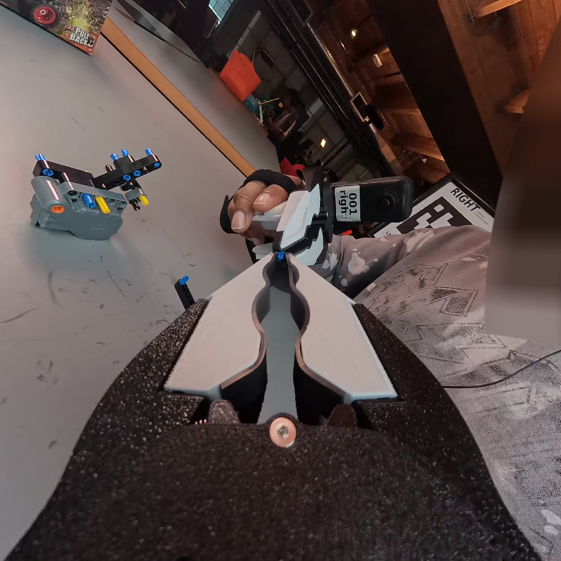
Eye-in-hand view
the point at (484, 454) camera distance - 0.185 m
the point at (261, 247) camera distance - 0.214 m
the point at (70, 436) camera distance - 0.116 m
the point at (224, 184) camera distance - 0.494 m
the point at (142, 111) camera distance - 0.411 m
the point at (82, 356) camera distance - 0.139 m
